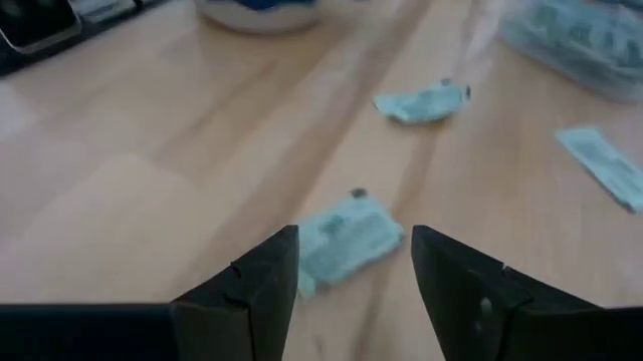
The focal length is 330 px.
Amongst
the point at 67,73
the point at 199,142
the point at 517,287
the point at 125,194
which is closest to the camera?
the point at 517,287

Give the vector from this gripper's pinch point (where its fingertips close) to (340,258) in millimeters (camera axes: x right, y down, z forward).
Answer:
(-4, 12, 21)

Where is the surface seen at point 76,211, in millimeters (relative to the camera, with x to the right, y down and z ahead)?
(-102, 12, 134)

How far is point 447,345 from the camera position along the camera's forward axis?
83mm

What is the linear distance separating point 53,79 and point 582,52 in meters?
0.36

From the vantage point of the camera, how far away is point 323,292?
0.12 metres

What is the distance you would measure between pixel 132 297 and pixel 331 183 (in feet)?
0.31

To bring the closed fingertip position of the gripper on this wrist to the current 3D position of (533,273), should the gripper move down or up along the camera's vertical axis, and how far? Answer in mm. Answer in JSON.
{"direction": "down", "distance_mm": 21}

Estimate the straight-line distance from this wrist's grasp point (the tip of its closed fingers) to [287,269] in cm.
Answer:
3.1

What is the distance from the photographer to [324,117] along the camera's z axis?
190 millimetres

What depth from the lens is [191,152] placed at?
16.1 cm

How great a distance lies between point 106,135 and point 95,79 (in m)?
0.05

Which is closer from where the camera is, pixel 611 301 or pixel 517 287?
pixel 517 287

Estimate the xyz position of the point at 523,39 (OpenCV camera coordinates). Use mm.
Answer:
(170, -121, 273)

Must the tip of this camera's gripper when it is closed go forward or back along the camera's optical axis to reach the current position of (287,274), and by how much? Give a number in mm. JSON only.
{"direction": "back", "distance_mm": 23}

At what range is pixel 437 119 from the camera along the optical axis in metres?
0.20

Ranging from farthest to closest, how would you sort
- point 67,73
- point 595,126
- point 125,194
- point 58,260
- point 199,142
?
point 595,126
point 67,73
point 199,142
point 125,194
point 58,260

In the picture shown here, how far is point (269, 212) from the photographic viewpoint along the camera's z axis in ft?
0.47

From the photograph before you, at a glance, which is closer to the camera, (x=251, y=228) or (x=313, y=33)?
(x=251, y=228)

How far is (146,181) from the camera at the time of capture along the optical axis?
5.80 inches

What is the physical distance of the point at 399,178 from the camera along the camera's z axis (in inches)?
6.58

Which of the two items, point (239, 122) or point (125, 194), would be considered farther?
point (239, 122)

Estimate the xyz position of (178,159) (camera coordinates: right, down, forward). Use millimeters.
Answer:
(-70, -11, 157)

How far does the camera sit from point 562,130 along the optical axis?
0.694ft

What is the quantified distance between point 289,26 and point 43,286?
0.690 ft

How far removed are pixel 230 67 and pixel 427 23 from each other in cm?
18.8

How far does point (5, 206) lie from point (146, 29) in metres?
0.15
